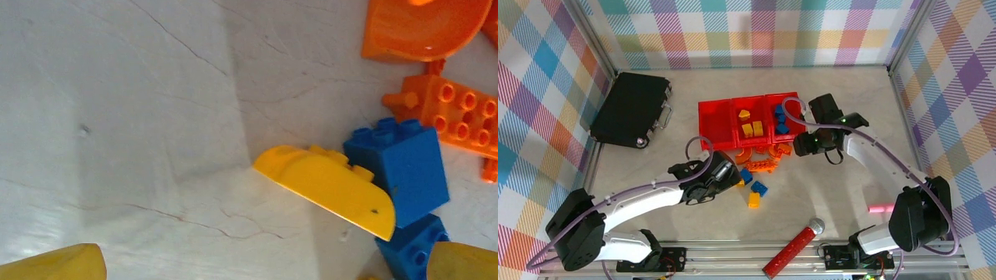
**Is the gap between the fingertips and the legos at (330, 187) smaller than 100 millimeters? Reply YES or NO.**
YES

